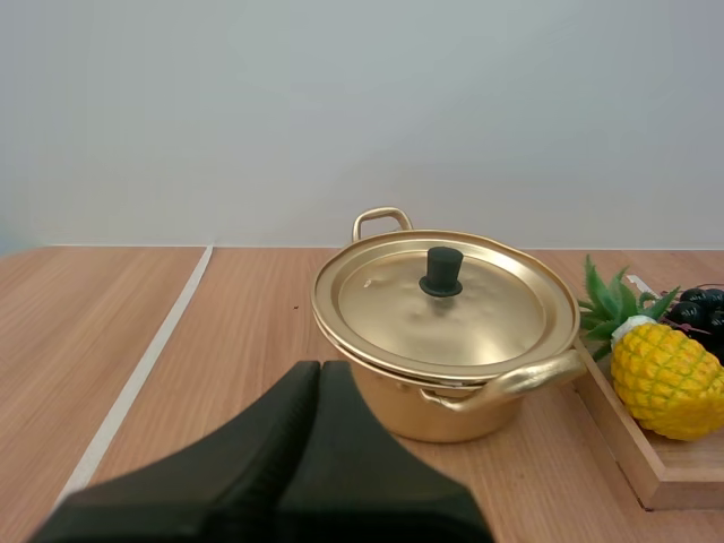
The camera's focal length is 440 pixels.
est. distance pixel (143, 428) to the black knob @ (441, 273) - 0.214 m
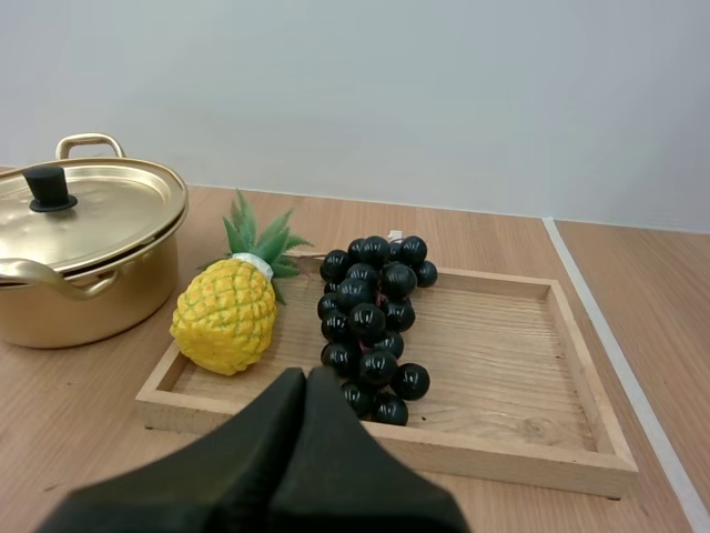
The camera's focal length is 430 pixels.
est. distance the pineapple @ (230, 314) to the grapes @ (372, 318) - 0.078 m
